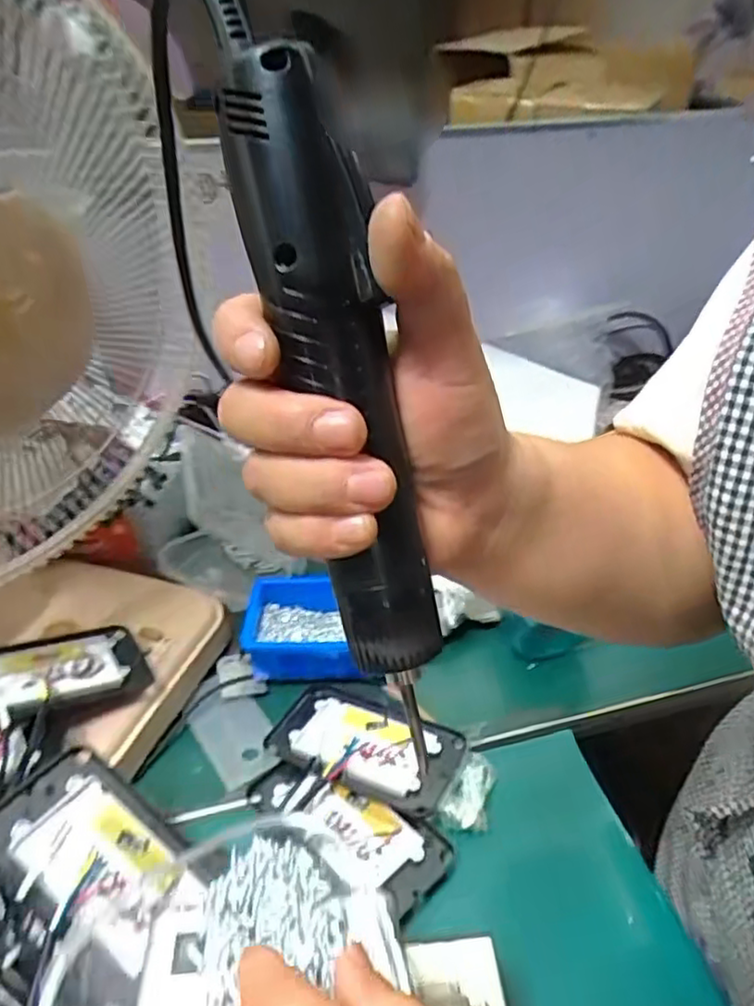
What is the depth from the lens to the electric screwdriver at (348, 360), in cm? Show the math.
Edge pixels: (248, 49), (426, 766)
Actual size across the view ≈ 23.7 cm
Apparent size = √((426 - 248)² + (766 - 49)²) = 739 px
Focal length ≈ 670 px
Depth = focal length · actual size / apparent size = 670 · 23.7 / 739 = 21.5 cm
